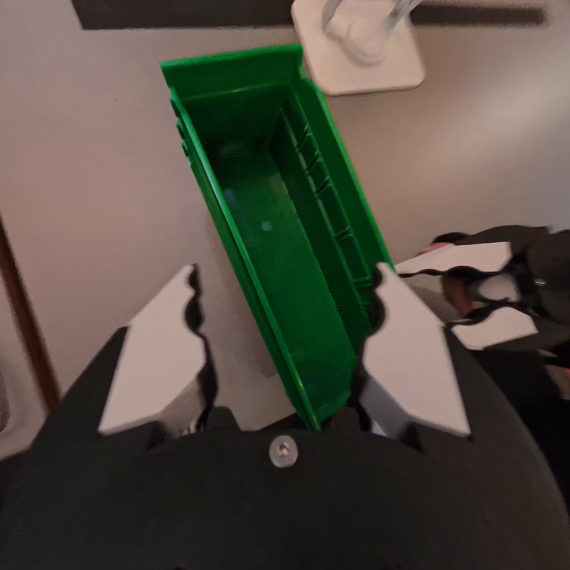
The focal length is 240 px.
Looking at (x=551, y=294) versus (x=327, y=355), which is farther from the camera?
(x=327, y=355)

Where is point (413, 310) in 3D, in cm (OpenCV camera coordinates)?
(5.0, 1.0, 9.3)

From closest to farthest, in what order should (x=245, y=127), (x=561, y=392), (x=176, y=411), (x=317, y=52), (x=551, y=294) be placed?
1. (x=176, y=411)
2. (x=551, y=294)
3. (x=245, y=127)
4. (x=317, y=52)
5. (x=561, y=392)

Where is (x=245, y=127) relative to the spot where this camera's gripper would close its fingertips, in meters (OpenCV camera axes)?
(-0.039, -0.140, 0.083)

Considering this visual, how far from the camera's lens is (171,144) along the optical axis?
326 millimetres

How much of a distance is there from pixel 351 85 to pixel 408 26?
0.194 m

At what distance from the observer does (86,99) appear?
11.97 inches

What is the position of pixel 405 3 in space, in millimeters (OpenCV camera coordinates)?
(199, -464, 394)

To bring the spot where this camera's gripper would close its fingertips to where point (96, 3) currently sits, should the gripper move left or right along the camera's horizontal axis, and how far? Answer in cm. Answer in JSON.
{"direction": "left", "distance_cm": 25.0}

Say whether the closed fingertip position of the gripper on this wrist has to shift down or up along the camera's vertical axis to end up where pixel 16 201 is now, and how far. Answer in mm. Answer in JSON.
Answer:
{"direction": "up", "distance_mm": 81}

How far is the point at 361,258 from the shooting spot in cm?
20.5

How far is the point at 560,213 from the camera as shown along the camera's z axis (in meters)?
0.506

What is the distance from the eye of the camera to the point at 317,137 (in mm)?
202

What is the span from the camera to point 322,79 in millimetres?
390

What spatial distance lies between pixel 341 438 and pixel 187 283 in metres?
0.088

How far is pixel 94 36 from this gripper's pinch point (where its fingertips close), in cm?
42.9

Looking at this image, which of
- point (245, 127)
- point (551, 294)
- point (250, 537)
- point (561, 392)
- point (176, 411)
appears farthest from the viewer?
point (561, 392)

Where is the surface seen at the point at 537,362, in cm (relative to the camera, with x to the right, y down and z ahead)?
(48.4, 15.0, 45.9)

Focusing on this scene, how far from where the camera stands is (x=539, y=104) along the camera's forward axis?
0.523m

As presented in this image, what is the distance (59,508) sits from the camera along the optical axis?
0.147 ft

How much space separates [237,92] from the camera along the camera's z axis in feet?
0.639

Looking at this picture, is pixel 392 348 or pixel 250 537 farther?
pixel 392 348

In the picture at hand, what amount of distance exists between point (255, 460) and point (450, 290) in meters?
0.291

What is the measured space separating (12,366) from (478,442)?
406 mm

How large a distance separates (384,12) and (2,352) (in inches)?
30.22

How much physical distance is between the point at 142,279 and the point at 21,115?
237mm

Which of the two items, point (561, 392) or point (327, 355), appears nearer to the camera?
point (327, 355)
